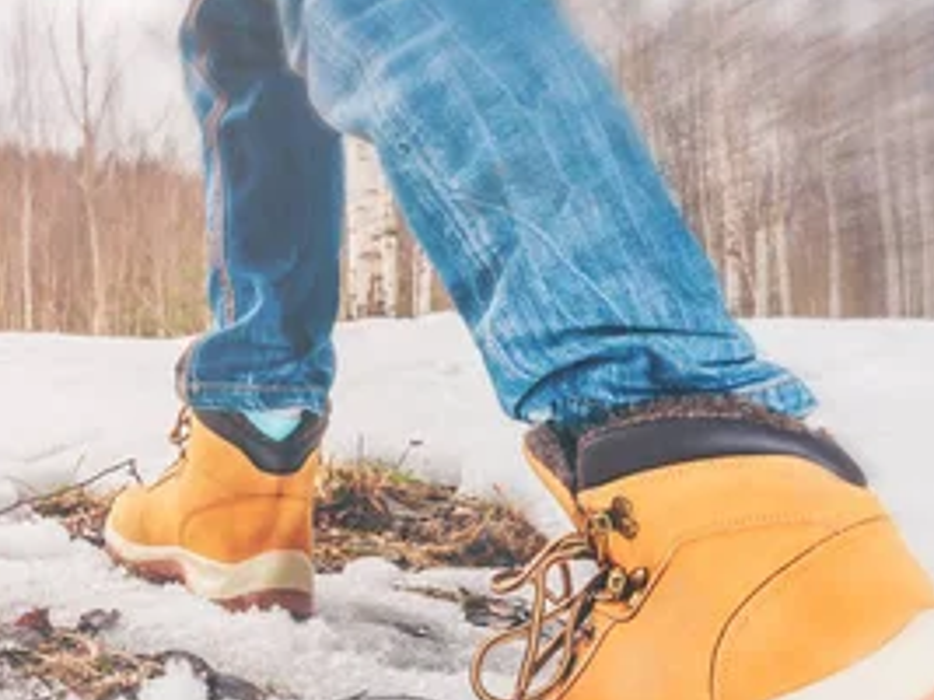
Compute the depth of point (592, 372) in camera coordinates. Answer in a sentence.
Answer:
Along the camera's viewing axis, point (592, 372) is 64.9 centimeters out.
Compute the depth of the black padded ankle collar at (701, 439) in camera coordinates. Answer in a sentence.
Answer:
Along the camera's viewing axis, the black padded ankle collar at (701, 439) is 61.3 centimeters out.
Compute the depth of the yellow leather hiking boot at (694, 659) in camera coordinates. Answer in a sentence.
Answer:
Along the camera's viewing axis, the yellow leather hiking boot at (694, 659) is 57.5 centimeters out.
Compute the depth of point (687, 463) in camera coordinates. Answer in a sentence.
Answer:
Along the camera's viewing axis, point (687, 463) is 60.8 centimeters out.
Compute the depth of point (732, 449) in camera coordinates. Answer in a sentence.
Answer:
Along the camera's viewing axis, point (732, 449) is 60.7 centimeters out.
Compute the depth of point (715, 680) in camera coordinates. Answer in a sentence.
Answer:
Along the camera's viewing axis, point (715, 680) is 56.6 centimeters out.
